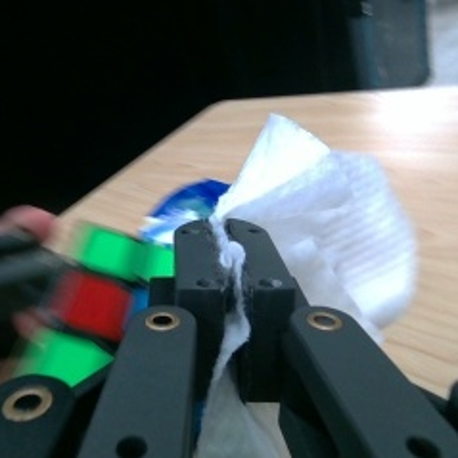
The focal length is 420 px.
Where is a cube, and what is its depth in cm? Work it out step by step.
Location: (98, 303)
Edge pixels: (82, 330), (100, 277)
Size in the image = √((100 − 82)² + (330 − 277)²) = 56 px
True size ≈ 1.6 cm
Depth = focal length × true size ÷ size in the image = 420 × 1.6 ÷ 56 = 12.0 cm
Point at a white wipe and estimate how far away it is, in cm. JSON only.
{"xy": [328, 230], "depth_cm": 13.4}
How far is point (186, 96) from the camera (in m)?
1.29
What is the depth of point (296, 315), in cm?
7.2
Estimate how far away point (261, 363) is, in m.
0.08
